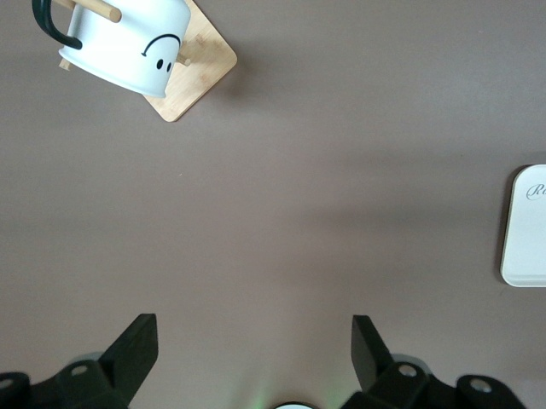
If someone looked at this image through the back of the sheet, on which side of the black handle at [43, 16] would they see the white cup at [131, 53], left or right?
(A) right (B) left
Answer: B
Would choosing the white cup at [131, 53] be an error if the request was for whichever of the white cup at [131, 53] and the black handle at [43, 16] is further left in the image?
(A) no (B) yes
Answer: B
